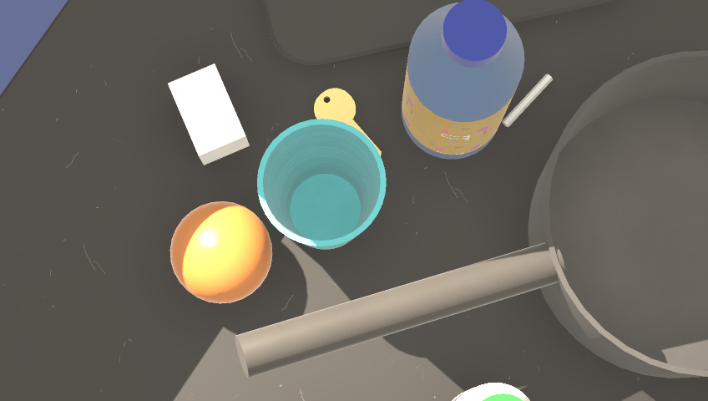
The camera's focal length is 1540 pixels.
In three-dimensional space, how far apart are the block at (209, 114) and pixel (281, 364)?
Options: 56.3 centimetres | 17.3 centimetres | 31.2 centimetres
17.3 centimetres
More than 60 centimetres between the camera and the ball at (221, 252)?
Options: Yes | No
Yes
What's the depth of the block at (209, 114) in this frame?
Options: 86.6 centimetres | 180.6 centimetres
86.6 centimetres
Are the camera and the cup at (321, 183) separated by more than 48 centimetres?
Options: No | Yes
Yes
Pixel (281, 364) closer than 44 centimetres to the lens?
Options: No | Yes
No
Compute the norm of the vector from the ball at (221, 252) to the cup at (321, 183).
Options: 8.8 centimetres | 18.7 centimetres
8.8 centimetres
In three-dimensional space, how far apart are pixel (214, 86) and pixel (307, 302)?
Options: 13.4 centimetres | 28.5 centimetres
13.4 centimetres
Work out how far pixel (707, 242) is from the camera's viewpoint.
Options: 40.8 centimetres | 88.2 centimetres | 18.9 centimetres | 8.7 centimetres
88.2 centimetres
